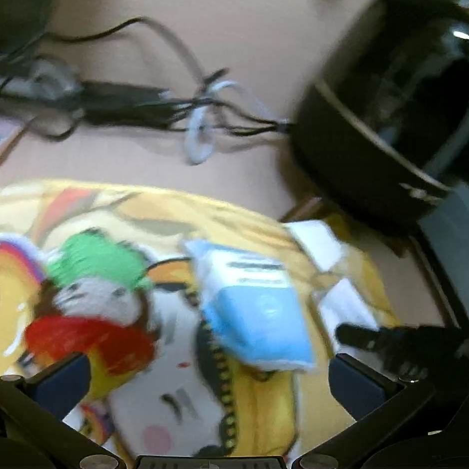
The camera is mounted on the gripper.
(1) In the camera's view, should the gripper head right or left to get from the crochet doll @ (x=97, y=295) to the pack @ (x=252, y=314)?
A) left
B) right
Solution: B) right
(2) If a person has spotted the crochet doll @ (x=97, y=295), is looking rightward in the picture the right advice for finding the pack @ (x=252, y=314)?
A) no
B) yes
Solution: B) yes
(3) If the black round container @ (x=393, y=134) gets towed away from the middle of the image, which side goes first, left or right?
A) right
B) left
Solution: A) right
